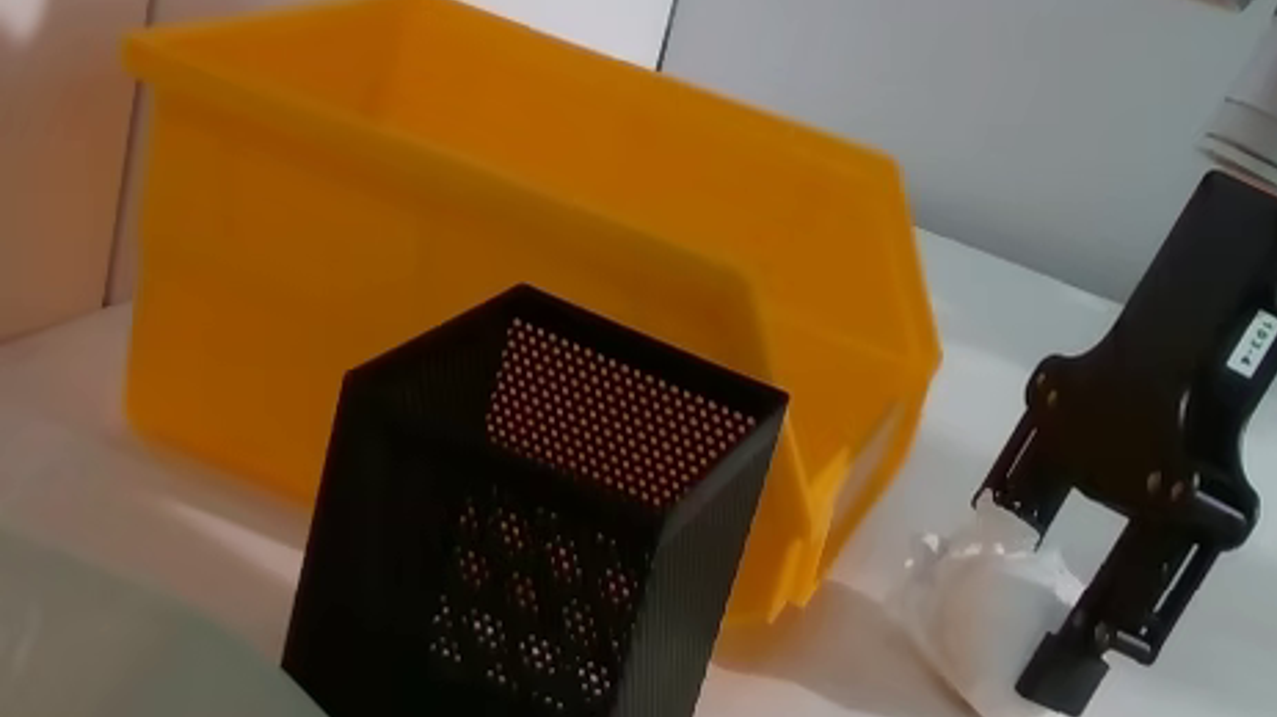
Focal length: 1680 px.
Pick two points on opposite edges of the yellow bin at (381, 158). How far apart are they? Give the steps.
Actual size ≈ 23.8 cm
Edge pixels: (148, 187), (923, 396)
Size in the image = sqrt((923 - 148)^2 + (396 - 187)^2) = 803 px
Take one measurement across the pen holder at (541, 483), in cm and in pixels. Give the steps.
Actual size ≈ 9.3 cm
Edge pixels: (316, 524), (709, 645)
Size in the image = sqrt((709 - 316)^2 + (645 - 524)^2) = 411 px
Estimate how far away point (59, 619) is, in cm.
34.5
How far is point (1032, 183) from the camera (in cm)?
89.5
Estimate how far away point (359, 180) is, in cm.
44.3
